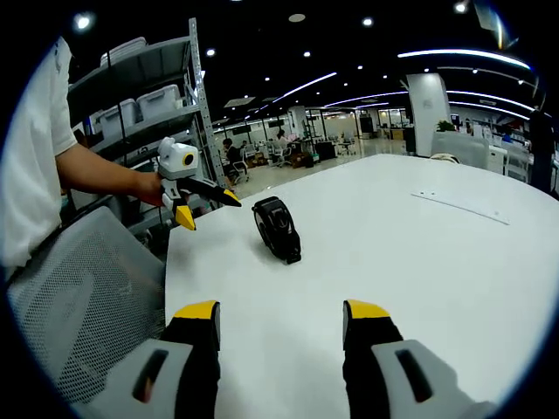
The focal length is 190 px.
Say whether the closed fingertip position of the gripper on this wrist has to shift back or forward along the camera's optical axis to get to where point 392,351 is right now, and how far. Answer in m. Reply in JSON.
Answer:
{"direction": "back", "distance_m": 0.082}

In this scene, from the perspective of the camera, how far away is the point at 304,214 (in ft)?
1.40

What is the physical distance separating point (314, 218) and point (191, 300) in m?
0.29

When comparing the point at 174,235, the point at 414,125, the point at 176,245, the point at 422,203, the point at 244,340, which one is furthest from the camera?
the point at 414,125

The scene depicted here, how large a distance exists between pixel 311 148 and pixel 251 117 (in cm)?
230.5

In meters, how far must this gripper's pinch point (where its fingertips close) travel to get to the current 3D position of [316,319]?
0.08

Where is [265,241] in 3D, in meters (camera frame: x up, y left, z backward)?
(-0.046, 0.031, -0.325)

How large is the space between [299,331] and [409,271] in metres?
0.16

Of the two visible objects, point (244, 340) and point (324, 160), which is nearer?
point (244, 340)

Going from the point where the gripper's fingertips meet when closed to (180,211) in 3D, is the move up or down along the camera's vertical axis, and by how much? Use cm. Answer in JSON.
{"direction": "up", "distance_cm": 6.8}

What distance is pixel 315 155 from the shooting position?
4466 mm

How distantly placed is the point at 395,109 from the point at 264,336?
6.60 meters

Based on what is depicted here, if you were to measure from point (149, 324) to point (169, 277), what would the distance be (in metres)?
0.12

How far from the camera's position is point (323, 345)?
14.4cm

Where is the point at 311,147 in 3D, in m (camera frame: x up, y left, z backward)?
(1.849, -0.776, -4.734)

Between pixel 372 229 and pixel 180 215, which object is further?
pixel 372 229

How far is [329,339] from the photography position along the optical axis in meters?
0.15

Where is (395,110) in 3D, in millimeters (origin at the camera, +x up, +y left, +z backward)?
(3373, -3612, -4426)

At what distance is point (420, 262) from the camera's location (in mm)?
200

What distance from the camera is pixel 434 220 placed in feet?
0.89

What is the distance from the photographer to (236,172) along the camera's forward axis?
4541mm

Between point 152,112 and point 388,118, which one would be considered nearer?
point 152,112

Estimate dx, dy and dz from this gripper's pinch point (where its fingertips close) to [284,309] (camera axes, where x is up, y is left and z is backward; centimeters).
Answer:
(-4.9, 0.2, -7.2)

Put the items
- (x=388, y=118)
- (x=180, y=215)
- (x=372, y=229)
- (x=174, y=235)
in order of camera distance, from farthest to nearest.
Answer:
(x=388, y=118) → (x=174, y=235) → (x=372, y=229) → (x=180, y=215)

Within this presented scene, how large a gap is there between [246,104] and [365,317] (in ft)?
20.38

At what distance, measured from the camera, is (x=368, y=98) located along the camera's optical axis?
465.2 cm

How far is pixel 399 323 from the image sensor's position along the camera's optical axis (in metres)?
0.14
